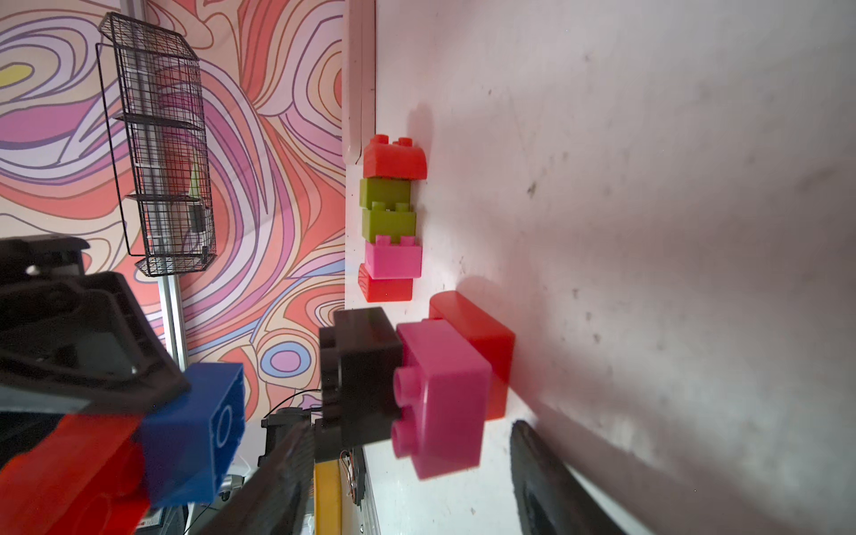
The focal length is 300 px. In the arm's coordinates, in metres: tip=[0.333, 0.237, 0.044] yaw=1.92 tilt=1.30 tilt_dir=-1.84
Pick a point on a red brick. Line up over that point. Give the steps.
Red brick: pixel (486, 342)
Where the gripper would land: (416, 437)
Error right in the picture ≈ 0.003 m
Error up in the picture ≈ 0.028 m
Picture right, in the arm's axes = (cos(yaw), sin(yaw)) = (cos(1.92), sin(1.92)) = (-0.342, 0.940)
Picture up, in the arm's axes = (-sin(yaw), cos(yaw)) = (-0.940, -0.342)
Move = error right × picture right + error up × picture up = 0.003 × (-0.342, 0.940) + 0.028 × (-0.940, -0.342) = (-0.027, -0.007) m
Target = tip + move = (0.333, 0.237) + (-0.027, -0.007) = (0.306, 0.230) m
Distance to move = √((-0.027)² + (-0.007)²) = 0.028 m
Already lined up (within 0.02 m)? 0.028 ≥ 0.02, so no
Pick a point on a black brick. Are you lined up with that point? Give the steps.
Black brick: pixel (366, 366)
Where the gripper would land: (416, 437)
Error right in the picture ≈ -0.004 m
Error up in the picture ≈ 0.021 m
Picture right, in the arm's axes = (cos(yaw), sin(yaw)) = (cos(1.92), sin(1.92)) = (-0.342, 0.940)
Picture up, in the arm's axes = (-sin(yaw), cos(yaw)) = (-0.940, -0.342)
Move = error right × picture right + error up × picture up = -0.004 × (-0.342, 0.940) + 0.021 × (-0.940, -0.342) = (-0.018, -0.011) m
Target = tip + move = (0.333, 0.237) + (-0.018, -0.011) = (0.315, 0.226) m
Distance to move = √((-0.018)² + (-0.011)²) = 0.021 m
Lined up (within 0.02 m)? 0.021 ≥ 0.02, so no
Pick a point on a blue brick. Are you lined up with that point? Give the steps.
Blue brick: pixel (194, 435)
Where the gripper would land: (416, 437)
Error right in the picture ≈ -0.023 m
Error up in the picture ≈ 0.000 m
Picture right, in the arm's axes = (cos(yaw), sin(yaw)) = (cos(1.92), sin(1.92)) = (-0.342, 0.940)
Picture up, in the arm's axes = (-sin(yaw), cos(yaw)) = (-0.940, -0.342)
Move = error right × picture right + error up × picture up = -0.023 × (-0.342, 0.940) + 0.000 × (-0.940, -0.342) = (0.008, -0.022) m
Target = tip + move = (0.333, 0.237) + (0.008, -0.022) = (0.341, 0.215) m
Distance to move = √(0.008² + (-0.022)²) = 0.023 m
Lined up (within 0.02 m)? 0.023 ≥ 0.02, so no
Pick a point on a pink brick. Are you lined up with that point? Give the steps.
Pink brick: pixel (440, 393)
Where the gripper would land: (416, 437)
Error right in the picture ≈ 0.014 m
Error up in the picture ≈ 0.016 m
Picture right, in the arm's axes = (cos(yaw), sin(yaw)) = (cos(1.92), sin(1.92)) = (-0.342, 0.940)
Picture up, in the arm's axes = (-sin(yaw), cos(yaw)) = (-0.940, -0.342)
Move = error right × picture right + error up × picture up = 0.014 × (-0.342, 0.940) + 0.016 × (-0.940, -0.342) = (-0.020, 0.008) m
Target = tip + move = (0.333, 0.237) + (-0.020, 0.008) = (0.313, 0.245) m
Distance to move = √((-0.020)² + 0.008²) = 0.022 m
Lined up (within 0.02 m)? 0.022 ≥ 0.02, so no
